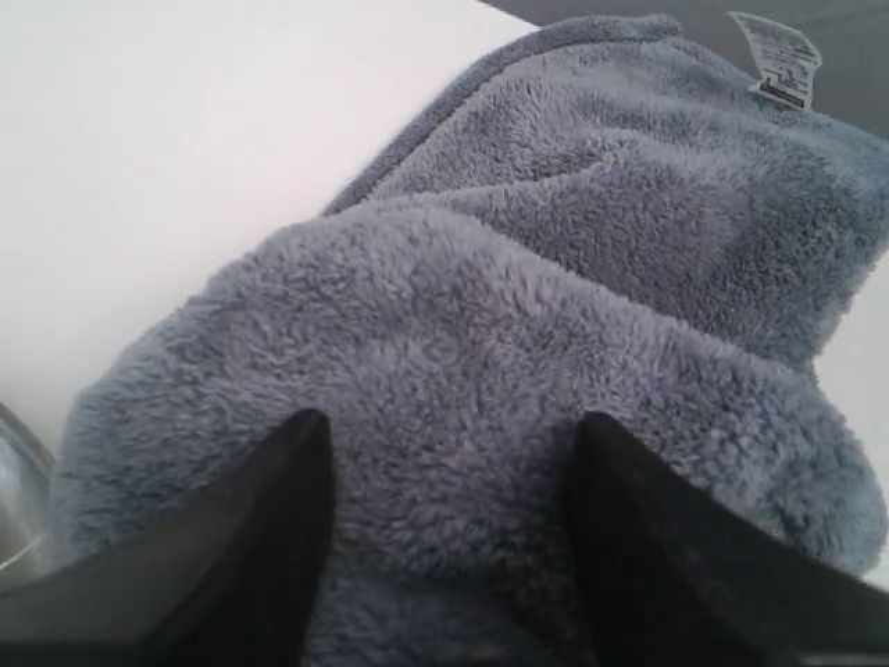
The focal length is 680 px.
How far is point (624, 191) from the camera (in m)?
0.18
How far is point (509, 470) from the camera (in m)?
0.11
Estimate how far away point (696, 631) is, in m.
0.07
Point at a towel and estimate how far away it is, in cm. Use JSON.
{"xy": [603, 229], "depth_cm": 17.5}
